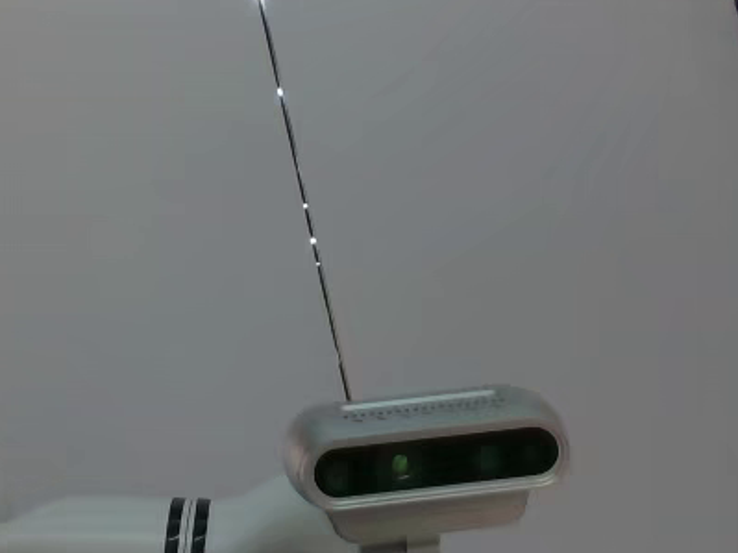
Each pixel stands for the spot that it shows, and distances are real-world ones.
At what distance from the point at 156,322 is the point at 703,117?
490 millimetres

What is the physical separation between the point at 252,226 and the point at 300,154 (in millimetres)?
73

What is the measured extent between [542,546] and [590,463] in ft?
0.25

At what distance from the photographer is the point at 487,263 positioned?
0.93m

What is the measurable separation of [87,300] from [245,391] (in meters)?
0.14

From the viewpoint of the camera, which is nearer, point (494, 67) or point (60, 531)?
point (60, 531)

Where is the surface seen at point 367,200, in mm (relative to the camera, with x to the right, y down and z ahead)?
(-1, -63, 922)

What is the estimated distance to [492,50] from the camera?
3.126 ft

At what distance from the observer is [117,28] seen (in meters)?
0.91

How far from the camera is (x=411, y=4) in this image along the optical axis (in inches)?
37.37

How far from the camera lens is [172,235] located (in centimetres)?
89.5

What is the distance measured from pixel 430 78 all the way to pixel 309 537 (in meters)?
0.50

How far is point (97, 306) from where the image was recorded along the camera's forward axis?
34.61 inches

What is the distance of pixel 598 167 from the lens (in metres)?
0.95

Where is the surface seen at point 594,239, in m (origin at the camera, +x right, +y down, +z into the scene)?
(0.187, -0.031, 0.941)

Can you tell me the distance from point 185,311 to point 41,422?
0.14m

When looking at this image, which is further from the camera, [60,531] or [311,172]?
[311,172]

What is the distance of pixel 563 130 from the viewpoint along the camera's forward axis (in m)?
0.95

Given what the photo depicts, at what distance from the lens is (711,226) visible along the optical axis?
953 millimetres

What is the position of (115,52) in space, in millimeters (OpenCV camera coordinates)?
(-207, -183, 909)

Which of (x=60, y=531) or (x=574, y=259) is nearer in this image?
(x=60, y=531)
